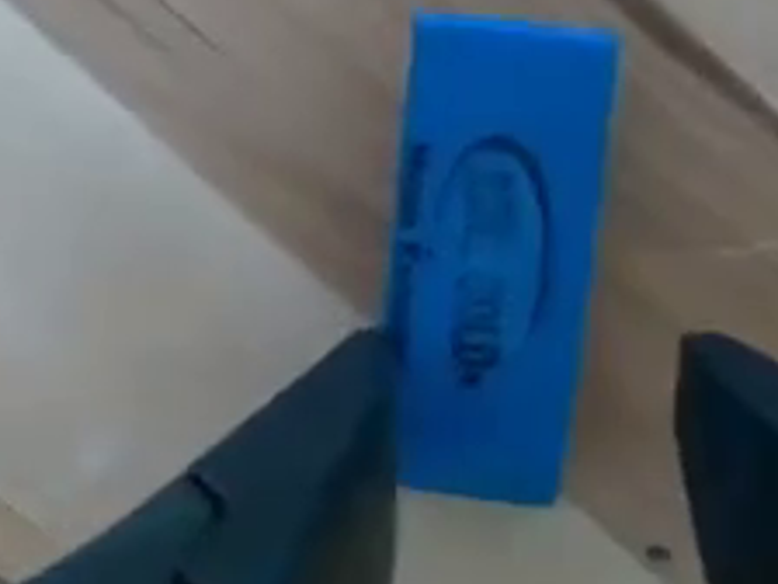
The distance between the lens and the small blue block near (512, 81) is 4 in.
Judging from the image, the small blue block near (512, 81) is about 2 in long.
